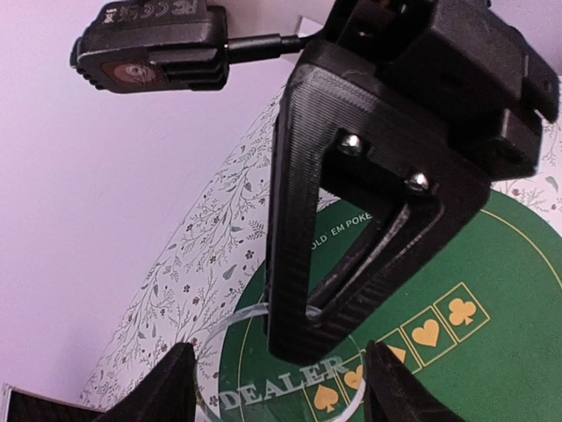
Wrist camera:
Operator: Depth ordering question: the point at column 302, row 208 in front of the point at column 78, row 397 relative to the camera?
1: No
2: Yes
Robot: 2
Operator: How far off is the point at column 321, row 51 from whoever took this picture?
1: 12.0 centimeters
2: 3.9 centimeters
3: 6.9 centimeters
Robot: 3
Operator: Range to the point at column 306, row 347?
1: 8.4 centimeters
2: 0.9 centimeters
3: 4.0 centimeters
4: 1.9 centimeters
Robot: 1
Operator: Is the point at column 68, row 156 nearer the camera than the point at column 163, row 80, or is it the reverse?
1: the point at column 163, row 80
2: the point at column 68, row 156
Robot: 1
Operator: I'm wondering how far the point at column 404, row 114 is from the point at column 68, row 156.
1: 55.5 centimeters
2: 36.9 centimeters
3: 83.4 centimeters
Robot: 1
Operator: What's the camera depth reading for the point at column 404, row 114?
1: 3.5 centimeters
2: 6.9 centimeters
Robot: 2
